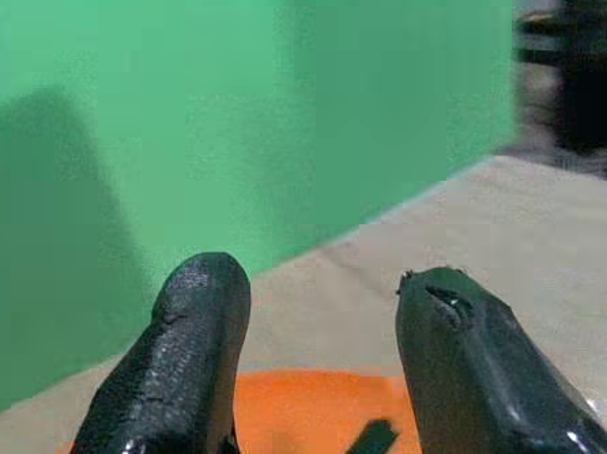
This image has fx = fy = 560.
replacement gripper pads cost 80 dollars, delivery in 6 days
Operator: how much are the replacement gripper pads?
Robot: 80 dollars
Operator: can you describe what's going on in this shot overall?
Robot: two dark, shiny gripper fingers reach in from the bottom, with a bright orange object between and below them that has a dark mark or piece on it. behind them is a pale flat surface with a big green panel along the upper left. a blurry dark shape sits in the top right corner.
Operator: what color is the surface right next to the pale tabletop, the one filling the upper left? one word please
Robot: green
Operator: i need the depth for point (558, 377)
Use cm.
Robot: Around 6.9 centimetres.
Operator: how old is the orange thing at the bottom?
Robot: i can't tell its age from a photo.
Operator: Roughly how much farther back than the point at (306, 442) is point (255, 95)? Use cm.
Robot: Estimated 10.4 centimetres.
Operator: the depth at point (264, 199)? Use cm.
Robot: It's roughly 42.6 centimetres from the lens.
